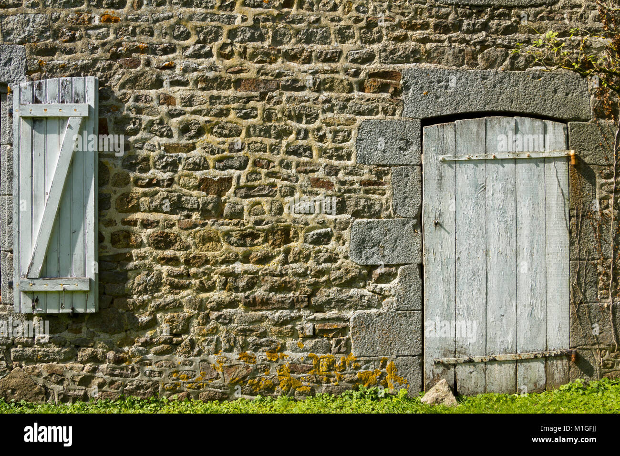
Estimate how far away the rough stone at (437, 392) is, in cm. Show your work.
Endpoints: (420, 400), (456, 400)
Real span: about 28.4 cm
Apparent span = 456 - 420 = 36 px
Focal length: about 440 px
Distance from the camera = focal length * real span / apparent span = 440 * 28.4 / 36 = 347.1 cm
